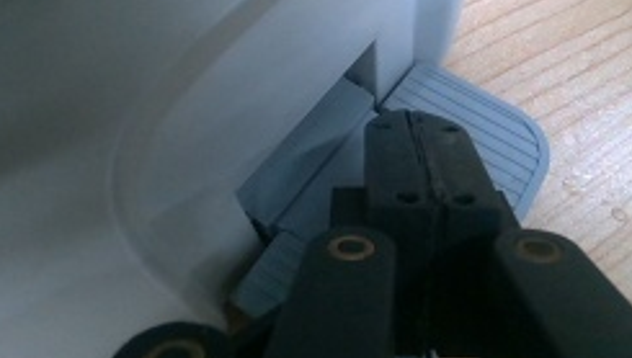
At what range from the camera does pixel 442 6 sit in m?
0.114

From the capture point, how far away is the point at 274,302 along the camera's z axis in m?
0.090

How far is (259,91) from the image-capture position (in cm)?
8.3

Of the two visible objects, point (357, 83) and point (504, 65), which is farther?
point (504, 65)

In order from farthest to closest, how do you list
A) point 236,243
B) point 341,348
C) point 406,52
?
1. point 406,52
2. point 236,243
3. point 341,348

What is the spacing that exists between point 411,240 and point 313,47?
0.035m

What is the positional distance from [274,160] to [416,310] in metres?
0.035

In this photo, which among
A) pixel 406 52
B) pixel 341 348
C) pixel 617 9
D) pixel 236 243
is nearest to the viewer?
pixel 341 348

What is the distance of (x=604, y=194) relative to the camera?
118 millimetres

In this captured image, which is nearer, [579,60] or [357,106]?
[357,106]

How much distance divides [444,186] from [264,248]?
0.036 meters

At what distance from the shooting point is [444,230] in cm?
7.4

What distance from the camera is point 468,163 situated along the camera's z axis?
8.3cm

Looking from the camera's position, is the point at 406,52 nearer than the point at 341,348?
No

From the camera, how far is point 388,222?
0.245 feet

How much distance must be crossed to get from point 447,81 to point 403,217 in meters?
0.059

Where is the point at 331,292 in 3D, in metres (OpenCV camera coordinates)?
(0.002, 0.012, 0.062)

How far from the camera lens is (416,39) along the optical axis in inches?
4.72

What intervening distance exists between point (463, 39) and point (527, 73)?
19 mm

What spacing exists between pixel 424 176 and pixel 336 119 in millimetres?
25

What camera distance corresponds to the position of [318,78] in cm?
9.8

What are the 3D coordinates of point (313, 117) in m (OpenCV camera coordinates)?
(0.000, -0.011, 0.100)

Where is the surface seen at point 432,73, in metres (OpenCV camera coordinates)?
(0.027, -0.024, 0.124)
